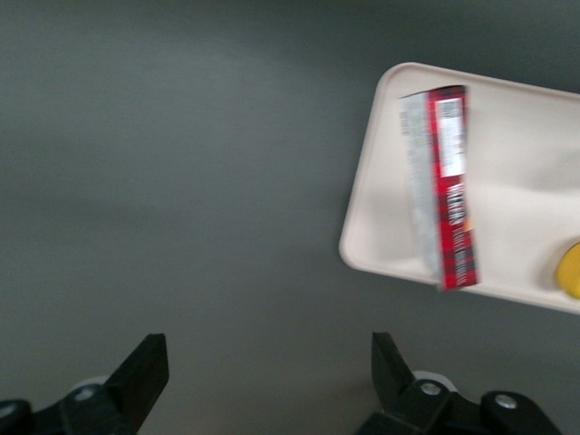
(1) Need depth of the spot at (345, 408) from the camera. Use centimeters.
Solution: Maybe 56.1 cm.
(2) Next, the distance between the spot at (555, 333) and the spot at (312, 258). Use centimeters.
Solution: 36.5 cm
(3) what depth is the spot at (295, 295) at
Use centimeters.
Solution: Estimated at 51.2 cm.
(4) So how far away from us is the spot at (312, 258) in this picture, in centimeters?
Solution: It's about 49.4 cm away.
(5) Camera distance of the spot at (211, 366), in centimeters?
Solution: About 55.7 cm.
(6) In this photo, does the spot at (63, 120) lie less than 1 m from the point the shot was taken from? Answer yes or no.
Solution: yes
